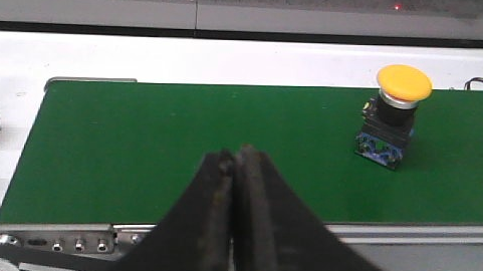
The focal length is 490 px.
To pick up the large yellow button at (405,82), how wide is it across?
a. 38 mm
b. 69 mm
a.
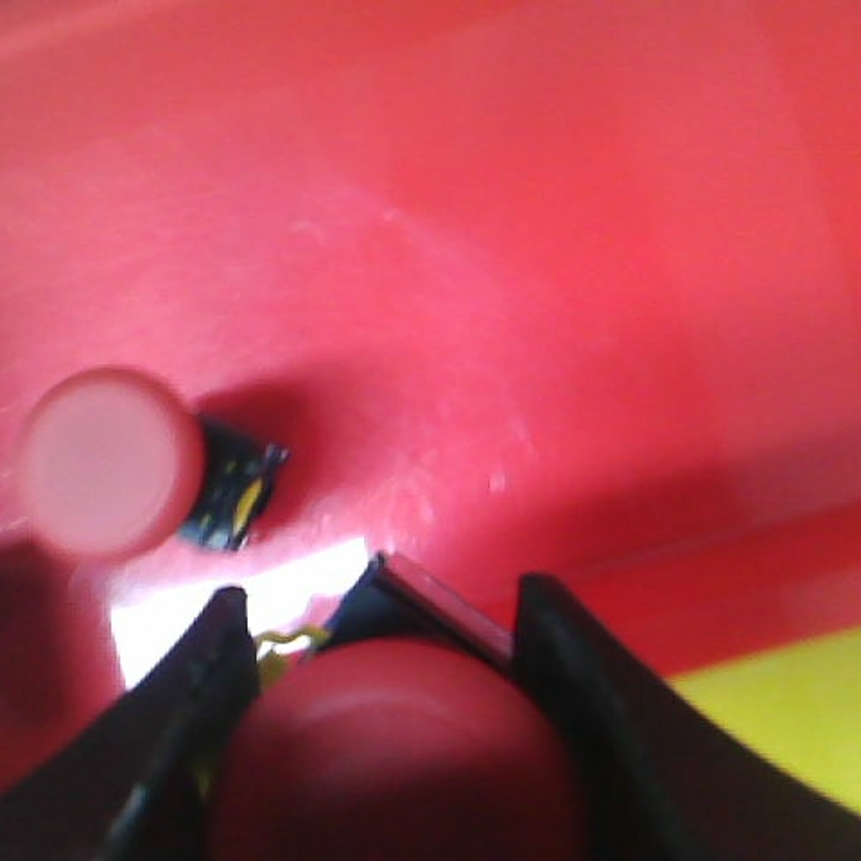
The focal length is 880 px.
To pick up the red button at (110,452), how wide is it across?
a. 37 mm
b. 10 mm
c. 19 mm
a.
